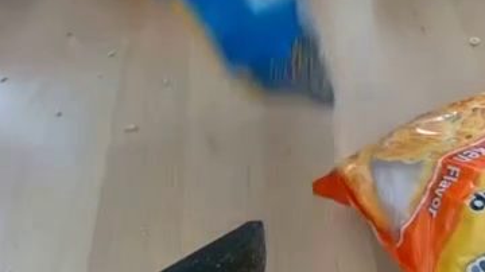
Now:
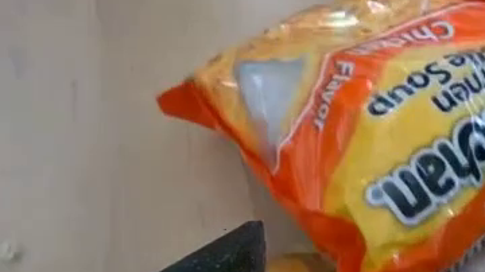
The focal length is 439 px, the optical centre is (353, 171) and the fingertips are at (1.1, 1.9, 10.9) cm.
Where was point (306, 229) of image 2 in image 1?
out of view
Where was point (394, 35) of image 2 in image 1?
out of view
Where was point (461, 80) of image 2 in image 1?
out of view
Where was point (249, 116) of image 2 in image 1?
[380, 203]
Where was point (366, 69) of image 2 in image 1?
[468, 173]
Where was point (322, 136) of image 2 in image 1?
[435, 222]
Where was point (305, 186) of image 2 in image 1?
[421, 258]
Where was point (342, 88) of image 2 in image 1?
[451, 186]
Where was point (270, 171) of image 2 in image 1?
[395, 245]
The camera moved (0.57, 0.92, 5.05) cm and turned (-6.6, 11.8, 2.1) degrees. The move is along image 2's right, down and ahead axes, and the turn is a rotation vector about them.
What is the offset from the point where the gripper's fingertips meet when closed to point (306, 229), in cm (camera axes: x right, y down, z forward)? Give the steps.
Same point in image 1: out of view, so can't triangulate
Depth ≈ 11.2 cm
Right of the camera = (x - centre x) · depth / focal length = (306 - 353) · 11.2 / 439 = -1.2 cm
Down from the camera = (y - centre y) · depth / focal length = (229 - 171) · 11.2 / 439 = 1.5 cm
Offset = (right, down, depth) - fingertips = (-1.2, 1.5, 11.2) - (1.1, 1.9, 10.9) = (-2.3, -0.4, 0.3) cm
Between the fingers? maybe
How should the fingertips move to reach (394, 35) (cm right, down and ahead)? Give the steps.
Same point in image 1: out of view, so can't triangulate
Depth ≈ 14.0 cm
Right of the camera = (x - centre x) · depth / focal length = (394 - 353) · 14.0 / 439 = 1.3 cm
Down from the camera = (y - centre y) · depth / focal length = (35 - 171) · 14.0 / 439 = -4.3 cm
Offset = (right, down, depth) - fingertips = (1.3, -4.3, 14.0) - (1.1, 1.9, 10.9) = (0.2, -6.2, 3.1) cm
Between the fingers? no
